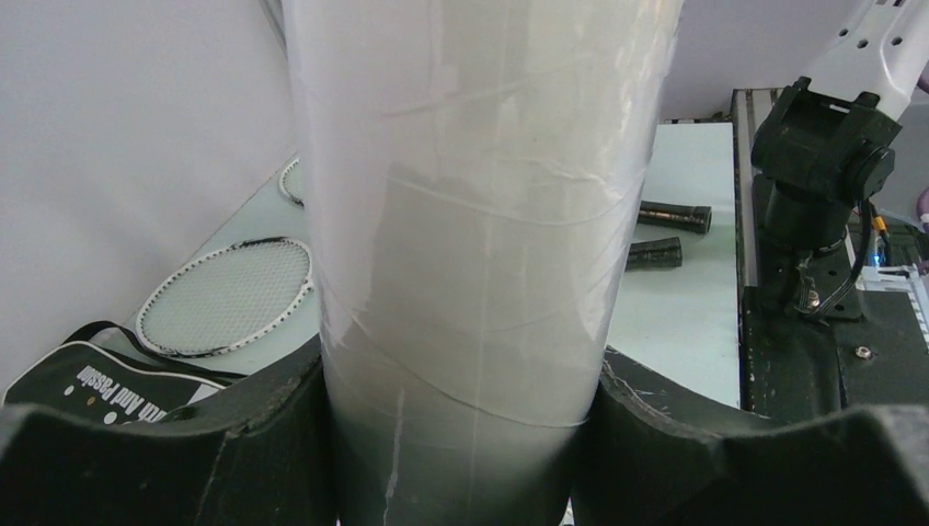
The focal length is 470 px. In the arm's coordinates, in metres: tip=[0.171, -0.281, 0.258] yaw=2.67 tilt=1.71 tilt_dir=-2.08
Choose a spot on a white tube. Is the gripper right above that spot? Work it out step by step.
White tube: at (476, 103)
Where the gripper would land: below the image
Offset right in the image ≈ 0.025 m
Offset up in the image ≈ -0.045 m (measured in the arm's xy plane; from this camera angle, the point appears above the landing spot)
Image right, in the arm's axes = (cos(yaw), sin(yaw)) = (cos(2.67), sin(2.67)) = (-0.891, 0.454)
Image up, in the arm's axes = (-sin(yaw), cos(yaw)) = (-0.454, -0.891)
Move = offset right * image right + offset up * image up = 0.025 * (-0.891, 0.454) + (-0.045) * (-0.454, -0.891) = (-0.002, 0.051) m
Target = tip + move = (0.171, -0.281) + (-0.002, 0.051) = (0.169, -0.230) m
Length of the move = sqrt((-0.002)^2 + 0.051^2) = 0.051 m
Lined up (within 0.02 m)? 0.051 >= 0.02, so no
